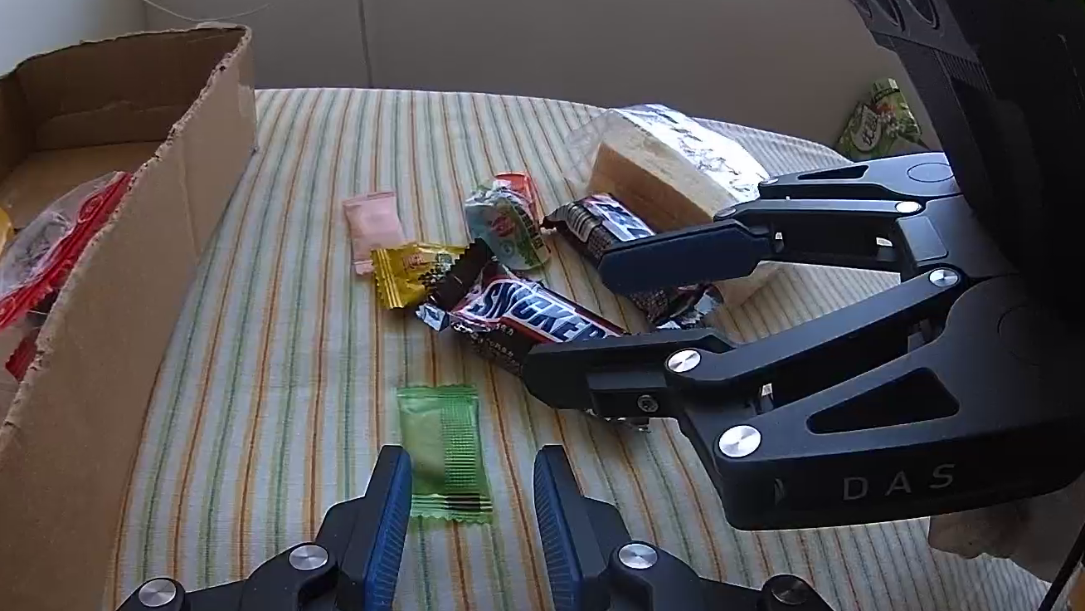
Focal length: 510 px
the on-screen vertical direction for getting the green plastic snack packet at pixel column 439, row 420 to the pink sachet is up
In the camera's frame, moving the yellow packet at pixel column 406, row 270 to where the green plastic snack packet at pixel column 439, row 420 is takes 1.3 cm to the right, 4.7 cm down and 3.1 cm back.
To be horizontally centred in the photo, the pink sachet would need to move right.
